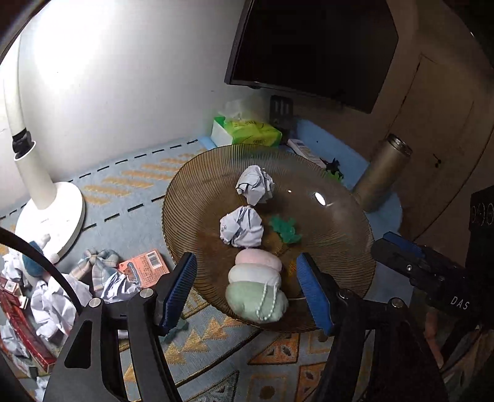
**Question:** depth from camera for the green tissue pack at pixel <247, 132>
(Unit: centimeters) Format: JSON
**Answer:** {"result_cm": 36.1}

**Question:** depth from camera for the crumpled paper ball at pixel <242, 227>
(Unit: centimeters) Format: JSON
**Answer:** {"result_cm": 22.1}

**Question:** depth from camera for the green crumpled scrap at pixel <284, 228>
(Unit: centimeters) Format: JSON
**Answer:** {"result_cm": 27.0}

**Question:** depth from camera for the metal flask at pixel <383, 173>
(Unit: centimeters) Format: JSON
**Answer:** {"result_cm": 30.7}

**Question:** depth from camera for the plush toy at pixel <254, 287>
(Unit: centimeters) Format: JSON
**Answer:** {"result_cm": 15.2}

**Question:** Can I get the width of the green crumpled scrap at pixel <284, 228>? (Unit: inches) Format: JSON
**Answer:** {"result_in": 2.2}

